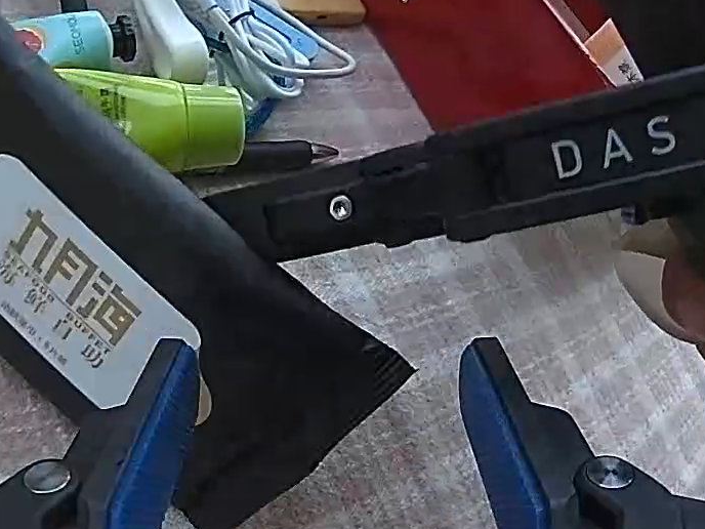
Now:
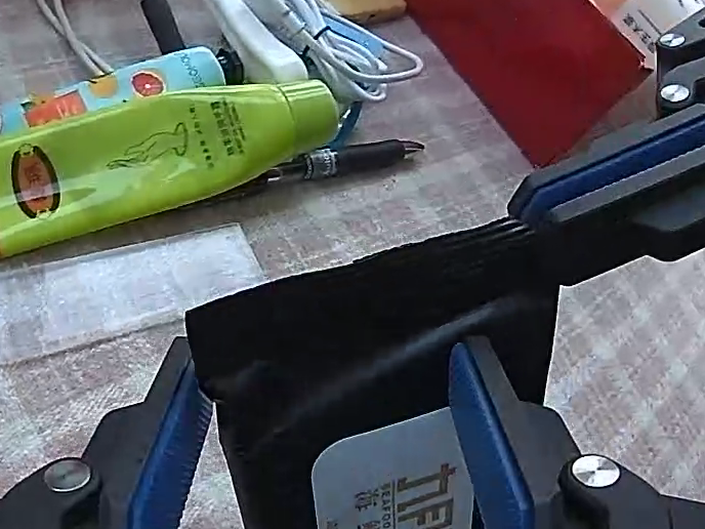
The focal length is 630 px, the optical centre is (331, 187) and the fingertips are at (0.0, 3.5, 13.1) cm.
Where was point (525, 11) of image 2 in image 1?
[502, 39]
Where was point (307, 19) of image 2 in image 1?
[229, 1]
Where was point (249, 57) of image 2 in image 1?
[150, 31]
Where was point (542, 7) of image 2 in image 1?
[522, 37]
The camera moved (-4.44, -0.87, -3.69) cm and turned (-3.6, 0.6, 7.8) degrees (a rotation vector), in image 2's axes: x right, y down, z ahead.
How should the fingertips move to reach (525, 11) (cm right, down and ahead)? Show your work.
Same point in image 1: (502, 39)
Lens distortion: too large to triangulate
Estimated depth ≈ 31.3 cm
Right of the camera ≈ 10.3 cm
Down from the camera ≈ -9.3 cm
Offset = (right, down, depth) − fingertips = (10.3, -9.3, 31.3) − (0.0, 3.5, 13.1) = (10.3, -12.8, 18.2) cm
Would closing now pinch that exact spot? no
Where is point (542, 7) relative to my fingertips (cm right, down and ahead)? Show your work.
Same point in image 1: (522, 37)
Lens distortion: too large to triangulate
Estimated depth ≈ 30.4 cm
Right of the camera ≈ 10.9 cm
Down from the camera ≈ -9.3 cm
Offset = (right, down, depth) − fingertips = (10.9, -9.3, 30.4) − (0.0, 3.5, 13.1) = (10.9, -12.8, 17.3) cm
Would closing now pinch that exact spot? no
